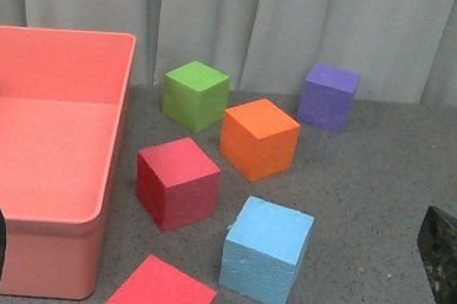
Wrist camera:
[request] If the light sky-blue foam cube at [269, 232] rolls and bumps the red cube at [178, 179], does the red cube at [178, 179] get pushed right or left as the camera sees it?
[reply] left
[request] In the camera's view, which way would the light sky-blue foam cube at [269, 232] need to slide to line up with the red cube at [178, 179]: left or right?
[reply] left
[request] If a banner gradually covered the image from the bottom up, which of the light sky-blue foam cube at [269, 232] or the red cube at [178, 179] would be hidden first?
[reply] the light sky-blue foam cube
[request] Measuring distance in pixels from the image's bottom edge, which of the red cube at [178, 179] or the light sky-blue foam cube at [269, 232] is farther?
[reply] the red cube
